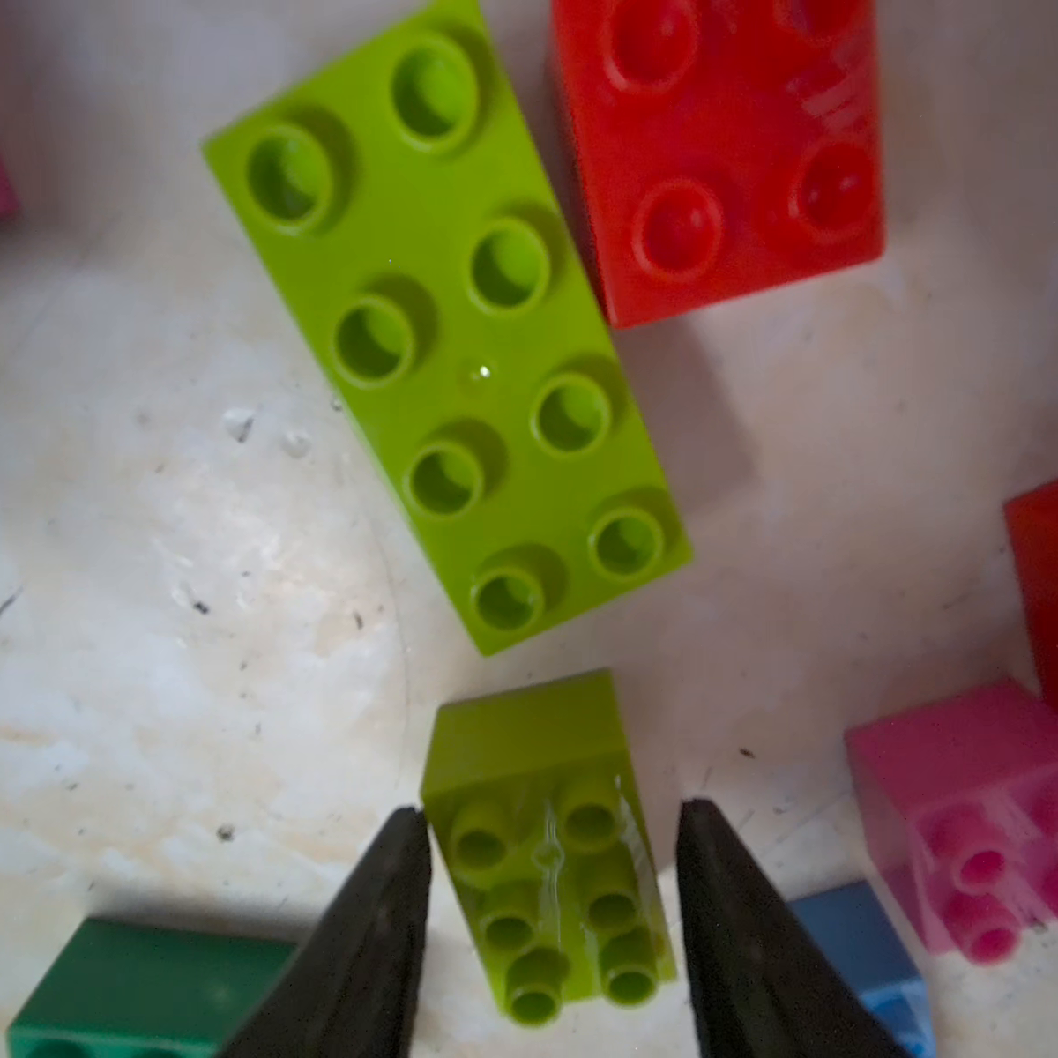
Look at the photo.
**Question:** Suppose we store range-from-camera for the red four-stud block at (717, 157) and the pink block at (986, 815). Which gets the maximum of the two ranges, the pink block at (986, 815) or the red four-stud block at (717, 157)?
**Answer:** the pink block

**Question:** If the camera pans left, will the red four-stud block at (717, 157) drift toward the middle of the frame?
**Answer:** no

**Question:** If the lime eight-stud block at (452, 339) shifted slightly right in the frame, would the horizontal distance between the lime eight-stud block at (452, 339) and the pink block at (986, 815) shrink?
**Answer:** yes

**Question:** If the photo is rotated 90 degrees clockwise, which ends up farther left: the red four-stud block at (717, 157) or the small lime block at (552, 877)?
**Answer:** the small lime block

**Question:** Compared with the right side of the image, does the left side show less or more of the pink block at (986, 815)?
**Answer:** less

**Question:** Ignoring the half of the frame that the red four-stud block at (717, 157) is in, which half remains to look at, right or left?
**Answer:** left

